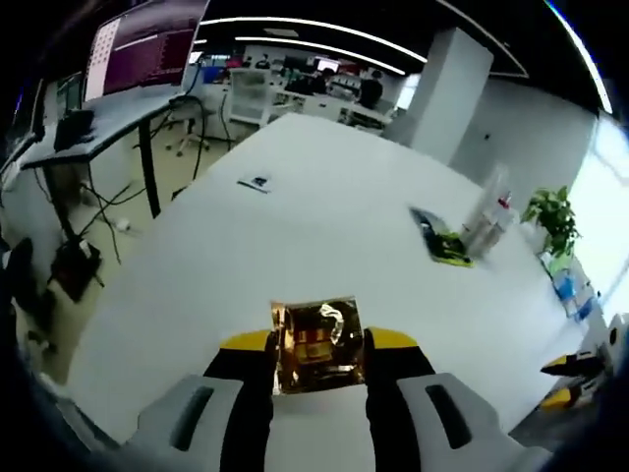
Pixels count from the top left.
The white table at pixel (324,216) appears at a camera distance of 30.6 centimetres.
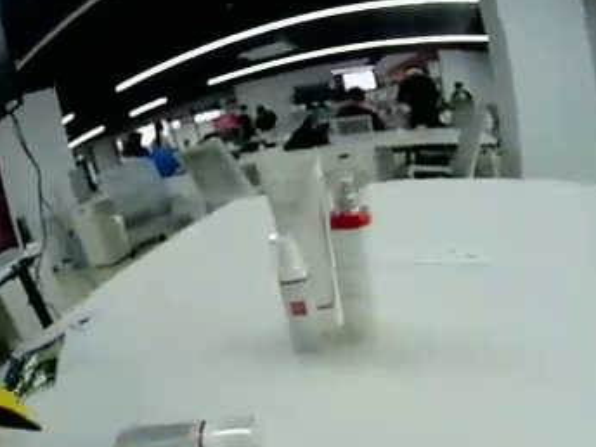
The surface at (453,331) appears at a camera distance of 34.2 centimetres.
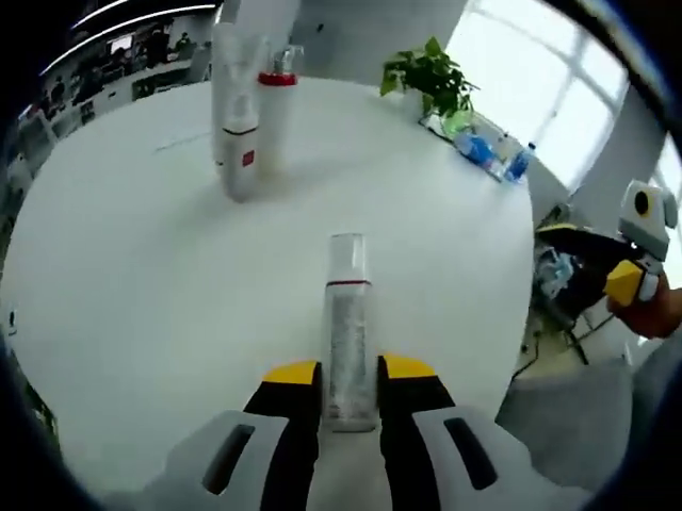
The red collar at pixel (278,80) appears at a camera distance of 17.0 centimetres.
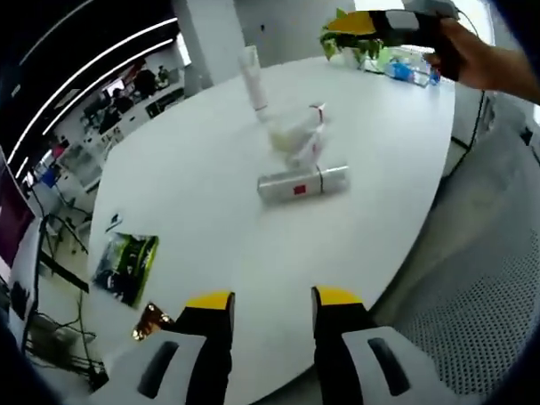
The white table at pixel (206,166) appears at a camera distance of 34.4 centimetres.
